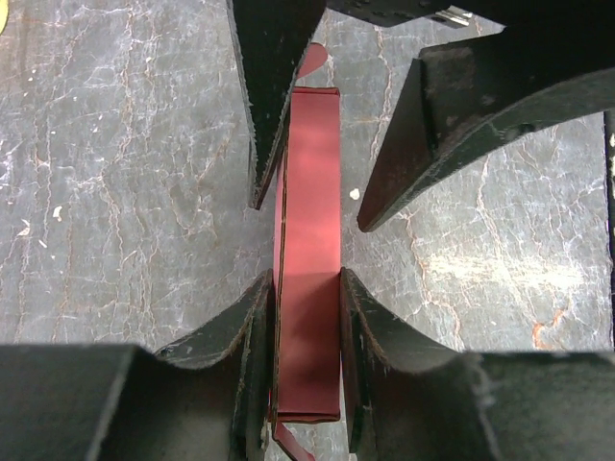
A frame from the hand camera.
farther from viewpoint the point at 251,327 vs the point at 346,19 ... The point at 346,19.
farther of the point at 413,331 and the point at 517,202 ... The point at 517,202.
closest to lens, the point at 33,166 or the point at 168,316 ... The point at 168,316.
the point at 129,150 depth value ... 264 mm.
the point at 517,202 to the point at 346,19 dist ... 176 mm.
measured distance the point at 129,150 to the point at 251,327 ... 221 mm.
